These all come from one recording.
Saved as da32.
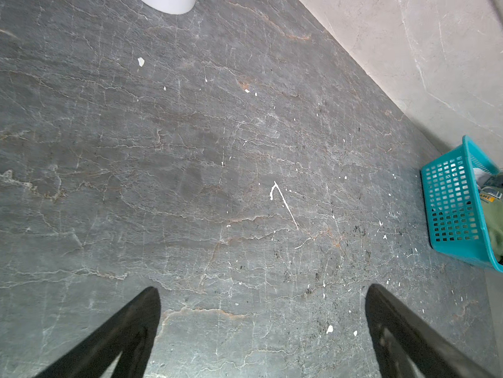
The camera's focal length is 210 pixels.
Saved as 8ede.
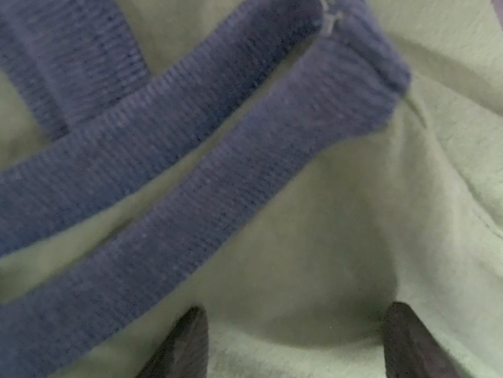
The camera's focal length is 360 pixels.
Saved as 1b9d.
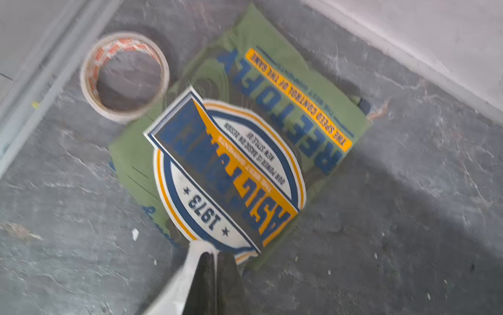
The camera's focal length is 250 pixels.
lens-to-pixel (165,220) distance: 226 millimeters.
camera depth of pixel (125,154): 212 millimeters.
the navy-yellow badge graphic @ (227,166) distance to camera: 244 millimeters.
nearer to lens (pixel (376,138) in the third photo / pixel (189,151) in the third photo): Pixel (189,151) in the third photo.
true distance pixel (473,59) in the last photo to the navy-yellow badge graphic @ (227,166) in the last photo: 336 millimeters.
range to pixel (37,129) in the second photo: 87 millimeters.
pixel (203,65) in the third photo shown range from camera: 234 millimeters.
